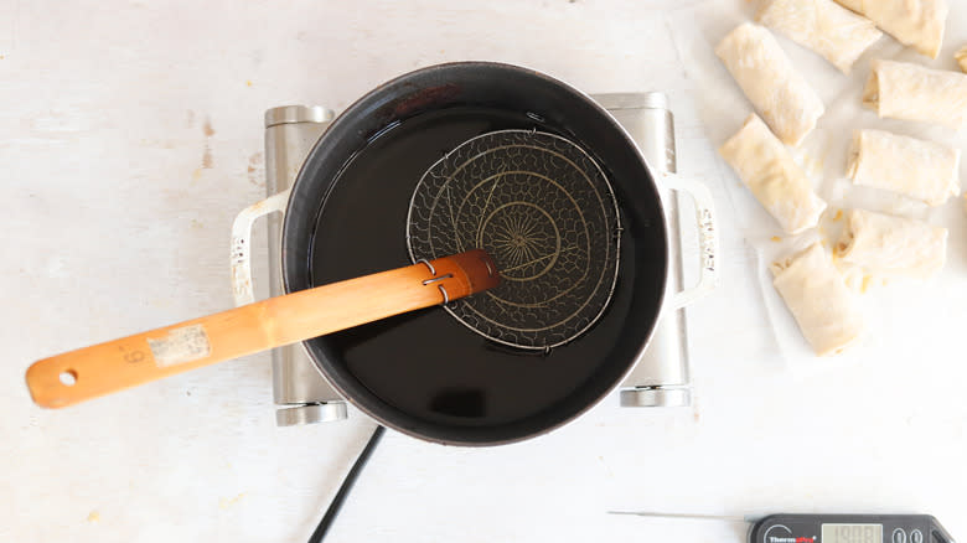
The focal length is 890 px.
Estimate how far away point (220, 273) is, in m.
0.75
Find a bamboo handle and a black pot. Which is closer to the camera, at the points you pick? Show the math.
Bamboo handle: pixel (257, 327), depth: about 48.4 cm
Black pot: pixel (430, 341), depth: about 61.7 cm
Compare the depths: 48.4 < 61.7
Closer: bamboo handle
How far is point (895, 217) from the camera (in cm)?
73.7
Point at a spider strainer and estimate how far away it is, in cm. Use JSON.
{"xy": [523, 234], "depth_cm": 62.5}
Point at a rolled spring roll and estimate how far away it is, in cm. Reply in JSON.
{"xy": [771, 82], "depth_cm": 72.2}
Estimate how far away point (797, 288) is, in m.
0.72
